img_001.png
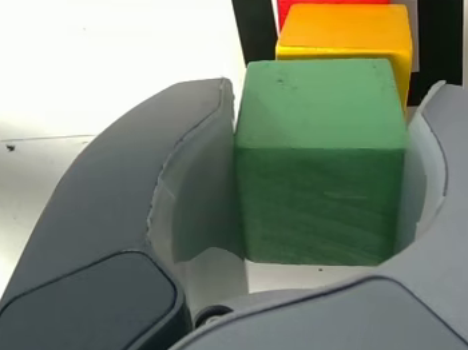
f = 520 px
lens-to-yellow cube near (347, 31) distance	16 cm
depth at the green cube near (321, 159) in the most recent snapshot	11 cm
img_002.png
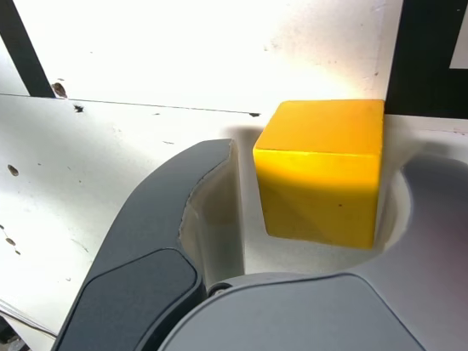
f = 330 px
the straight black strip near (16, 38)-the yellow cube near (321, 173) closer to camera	The yellow cube
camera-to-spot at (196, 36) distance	14 cm
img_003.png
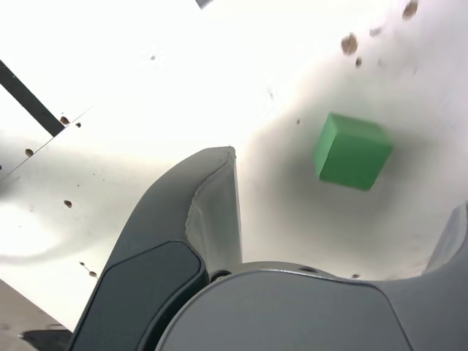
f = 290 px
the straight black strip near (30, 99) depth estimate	26 cm
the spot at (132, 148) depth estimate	27 cm
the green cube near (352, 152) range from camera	20 cm
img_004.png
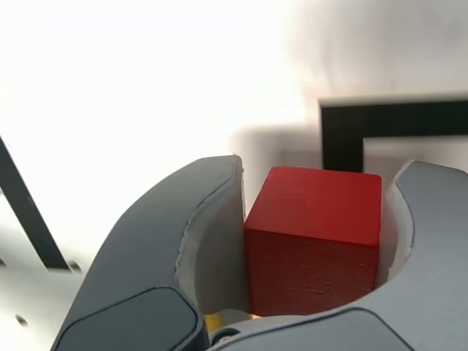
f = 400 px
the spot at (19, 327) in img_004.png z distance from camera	32 cm
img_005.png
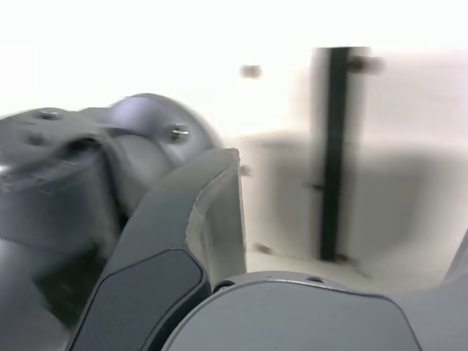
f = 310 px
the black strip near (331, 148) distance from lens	19 cm
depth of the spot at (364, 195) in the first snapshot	11 cm
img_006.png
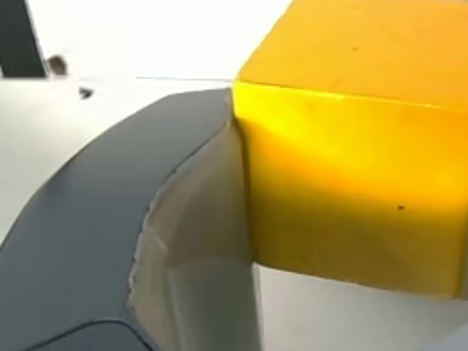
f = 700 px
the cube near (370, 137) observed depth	11 cm
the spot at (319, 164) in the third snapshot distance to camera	22 cm
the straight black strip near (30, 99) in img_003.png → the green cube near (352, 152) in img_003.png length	28 cm
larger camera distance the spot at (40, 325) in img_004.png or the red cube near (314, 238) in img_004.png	The spot at (40, 325) in img_004.png
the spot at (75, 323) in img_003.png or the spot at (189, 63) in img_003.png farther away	The spot at (75, 323) in img_003.png
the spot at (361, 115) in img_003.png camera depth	22 cm
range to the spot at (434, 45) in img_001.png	22 cm
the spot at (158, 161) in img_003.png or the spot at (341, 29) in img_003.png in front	The spot at (341, 29) in img_003.png
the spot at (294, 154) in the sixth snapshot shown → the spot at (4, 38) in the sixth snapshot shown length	18 cm
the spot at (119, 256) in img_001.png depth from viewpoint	8 cm
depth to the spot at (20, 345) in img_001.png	7 cm
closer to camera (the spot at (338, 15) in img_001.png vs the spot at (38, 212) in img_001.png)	The spot at (338, 15) in img_001.png
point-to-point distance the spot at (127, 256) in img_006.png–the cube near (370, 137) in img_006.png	4 cm
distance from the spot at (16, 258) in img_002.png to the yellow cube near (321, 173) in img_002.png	36 cm
